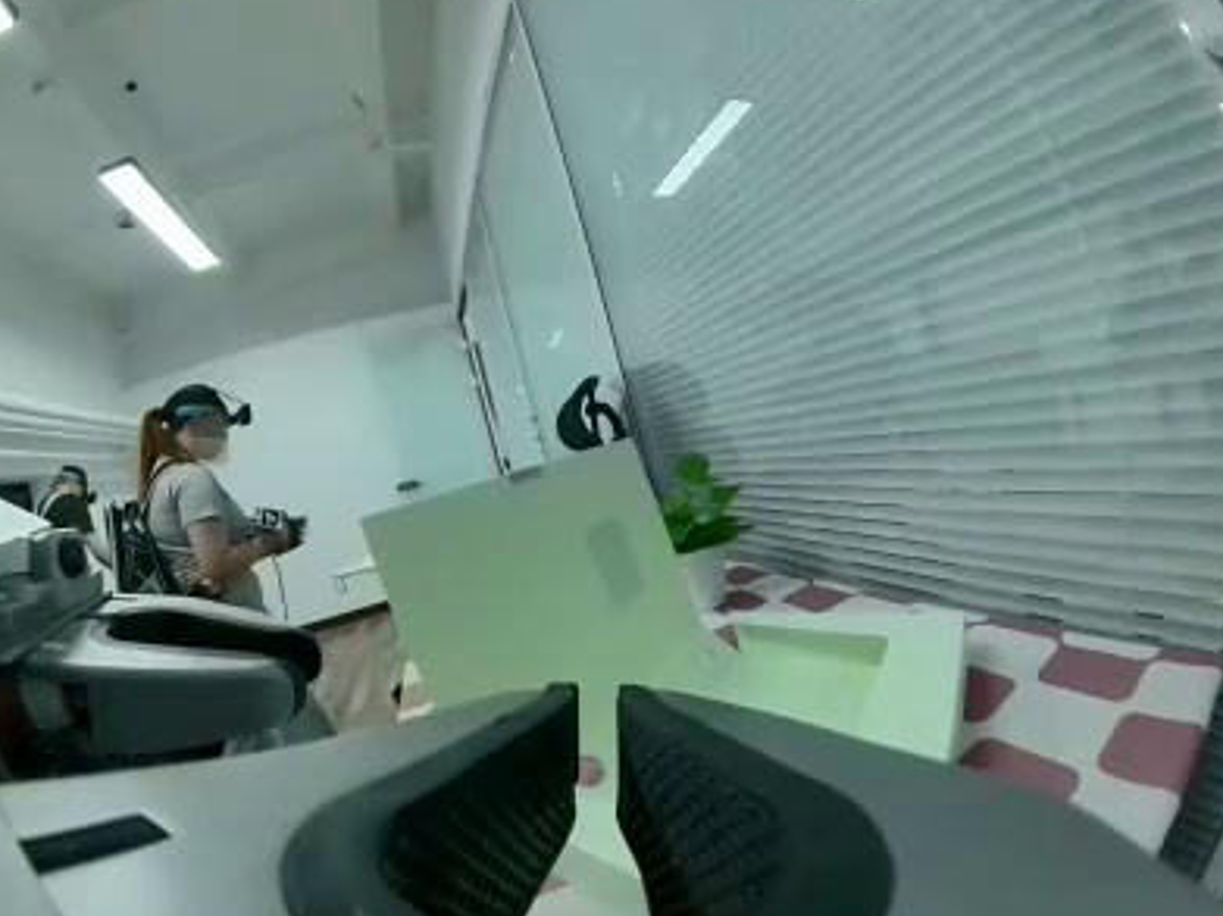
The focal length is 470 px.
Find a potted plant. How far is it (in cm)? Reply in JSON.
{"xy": [702, 523], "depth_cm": 62.9}
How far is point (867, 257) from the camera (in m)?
0.477
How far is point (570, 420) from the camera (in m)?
1.197
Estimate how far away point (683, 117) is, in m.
0.681
